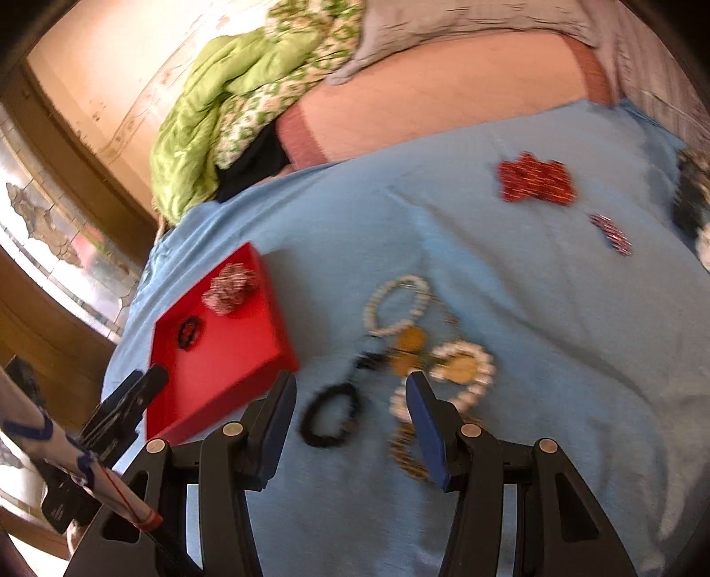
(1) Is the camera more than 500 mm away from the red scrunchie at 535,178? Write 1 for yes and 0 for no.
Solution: 0
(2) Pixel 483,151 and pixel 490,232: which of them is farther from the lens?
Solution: Pixel 483,151
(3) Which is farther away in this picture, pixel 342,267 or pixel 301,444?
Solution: Pixel 342,267
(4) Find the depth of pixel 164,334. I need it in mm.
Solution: Approximately 402 mm
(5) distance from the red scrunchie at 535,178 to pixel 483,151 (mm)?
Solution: Approximately 156 mm
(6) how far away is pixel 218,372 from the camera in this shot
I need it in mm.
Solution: Approximately 302 mm
